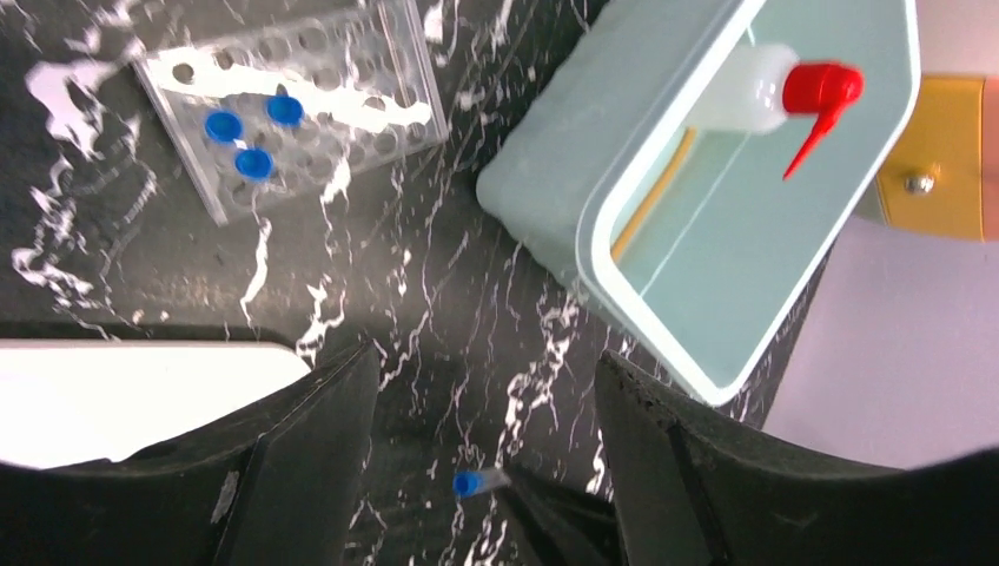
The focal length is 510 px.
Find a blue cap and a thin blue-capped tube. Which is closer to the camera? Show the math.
Blue cap: pixel (255, 164), depth ≈ 19.8 cm
Thin blue-capped tube: pixel (472, 482), depth ≈ 33.2 cm
Depths: 19.8 < 33.2
Answer: blue cap
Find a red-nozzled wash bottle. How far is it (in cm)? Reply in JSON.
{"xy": [768, 87], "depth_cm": 33.1}
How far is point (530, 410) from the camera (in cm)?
46.1
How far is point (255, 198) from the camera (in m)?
0.277
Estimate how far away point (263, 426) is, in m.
0.084
